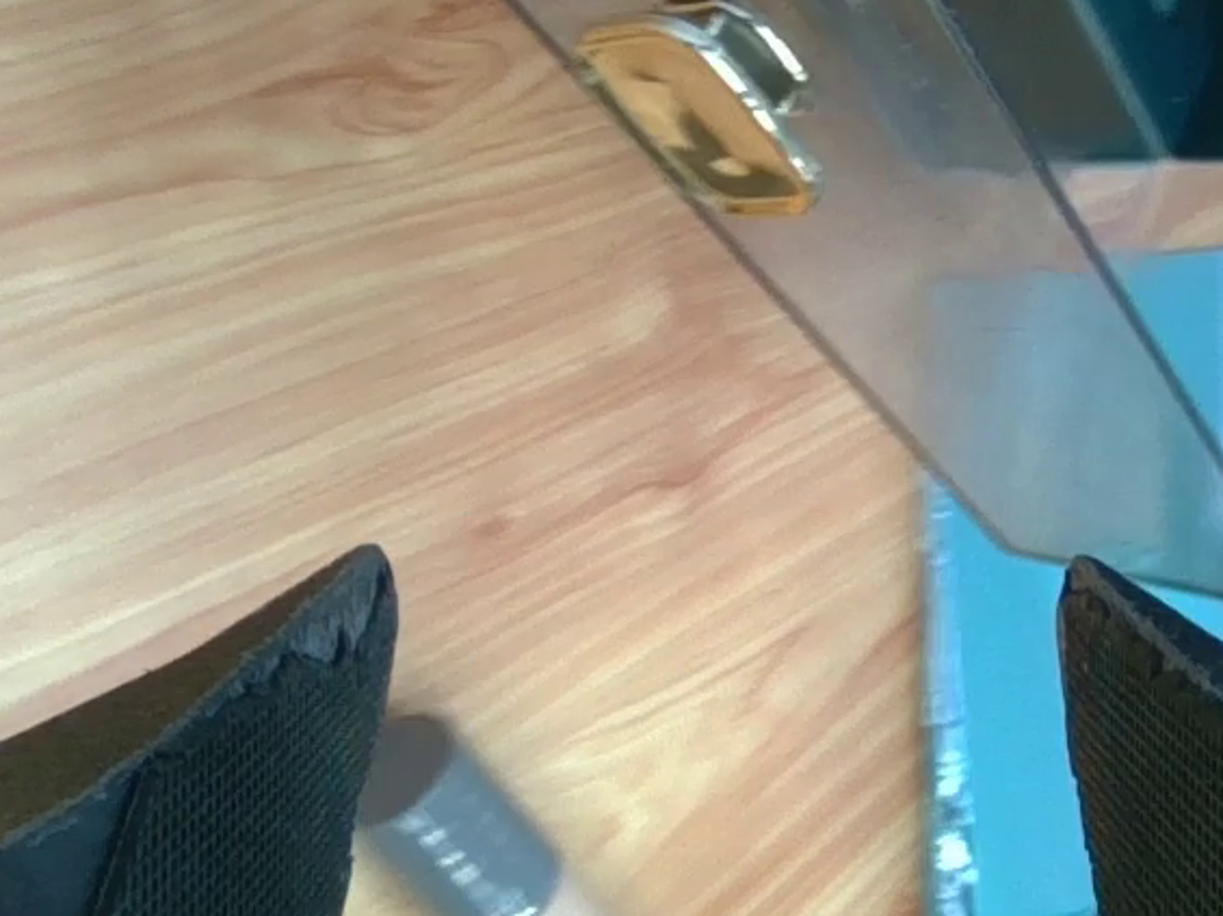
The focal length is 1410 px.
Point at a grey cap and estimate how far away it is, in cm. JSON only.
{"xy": [444, 830], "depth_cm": 28.6}
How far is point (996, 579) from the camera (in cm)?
46.9
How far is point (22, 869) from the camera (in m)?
0.073
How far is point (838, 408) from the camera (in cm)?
41.3
